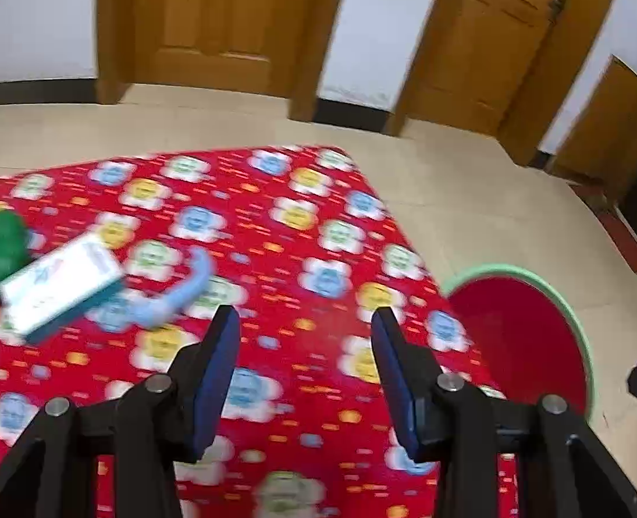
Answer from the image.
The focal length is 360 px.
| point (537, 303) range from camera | 38 cm |
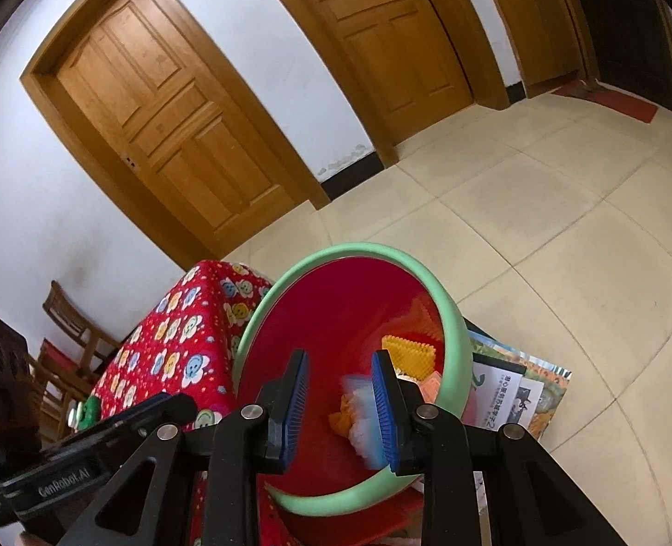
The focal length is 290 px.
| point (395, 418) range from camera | 8 cm |
